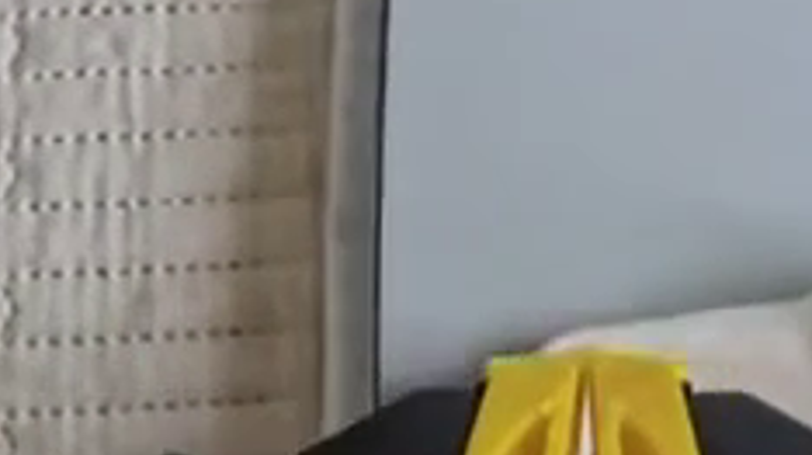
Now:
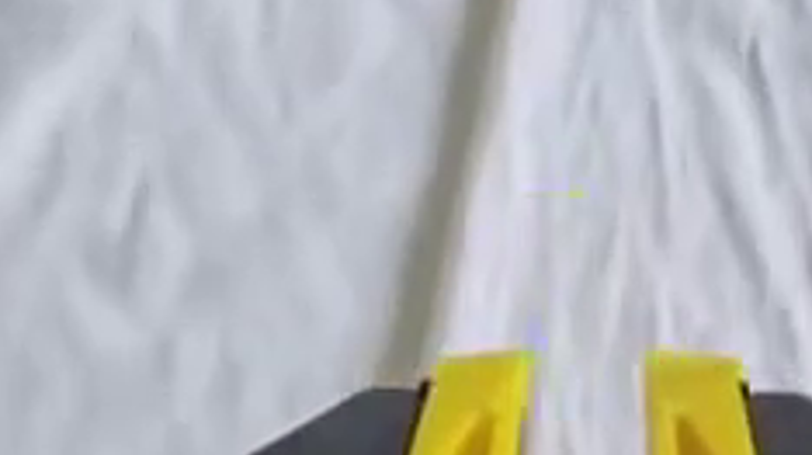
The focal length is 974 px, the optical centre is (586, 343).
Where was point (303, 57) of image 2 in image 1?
out of view
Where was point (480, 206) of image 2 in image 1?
out of view
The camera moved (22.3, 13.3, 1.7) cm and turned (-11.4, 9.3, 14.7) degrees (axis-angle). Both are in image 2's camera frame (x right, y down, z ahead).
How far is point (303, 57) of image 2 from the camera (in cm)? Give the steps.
In image 1: out of view, so can't triangulate
Depth ~ 25.6 cm
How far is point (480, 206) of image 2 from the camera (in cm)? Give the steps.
In image 1: out of view, so can't triangulate
Depth ~ 28.0 cm
